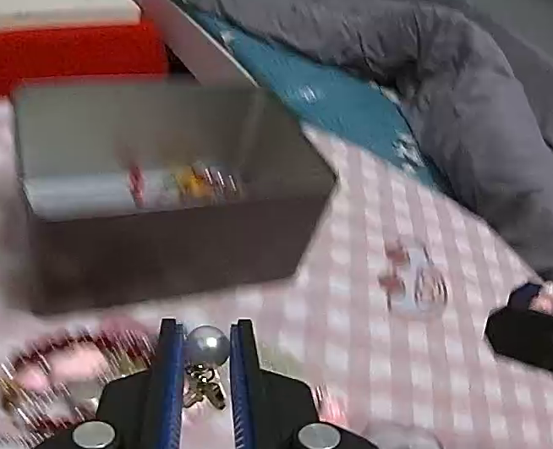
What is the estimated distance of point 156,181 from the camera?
0.991 ft

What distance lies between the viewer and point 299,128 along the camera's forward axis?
27.0cm

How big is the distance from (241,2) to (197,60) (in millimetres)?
196

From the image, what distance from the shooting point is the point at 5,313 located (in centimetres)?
21.1

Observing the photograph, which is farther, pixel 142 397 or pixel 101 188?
pixel 101 188

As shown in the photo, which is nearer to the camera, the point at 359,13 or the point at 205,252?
the point at 205,252

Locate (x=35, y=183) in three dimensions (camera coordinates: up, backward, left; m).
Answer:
(0.023, -0.267, 0.133)

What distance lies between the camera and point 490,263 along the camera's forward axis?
352 millimetres

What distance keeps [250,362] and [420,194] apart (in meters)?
0.315

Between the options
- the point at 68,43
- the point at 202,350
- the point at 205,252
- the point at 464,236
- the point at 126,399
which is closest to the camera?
the point at 126,399

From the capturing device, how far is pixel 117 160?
0.941 feet

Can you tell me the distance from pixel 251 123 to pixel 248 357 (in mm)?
223

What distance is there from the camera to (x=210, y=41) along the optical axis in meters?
1.261

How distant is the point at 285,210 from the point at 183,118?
93mm

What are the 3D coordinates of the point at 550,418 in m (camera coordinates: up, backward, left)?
(-0.113, -0.260, -0.163)

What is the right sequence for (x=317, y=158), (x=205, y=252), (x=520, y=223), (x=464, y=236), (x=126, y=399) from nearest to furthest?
(x=126, y=399), (x=205, y=252), (x=317, y=158), (x=464, y=236), (x=520, y=223)

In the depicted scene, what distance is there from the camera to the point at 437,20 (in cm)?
107.4

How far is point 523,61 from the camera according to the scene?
1.262m

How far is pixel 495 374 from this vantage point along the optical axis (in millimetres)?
275

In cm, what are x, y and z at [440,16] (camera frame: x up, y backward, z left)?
(45.6, -106.3, -37.8)

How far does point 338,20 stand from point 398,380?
113.3cm

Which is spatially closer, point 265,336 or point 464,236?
point 265,336

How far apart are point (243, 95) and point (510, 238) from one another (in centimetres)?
63.1
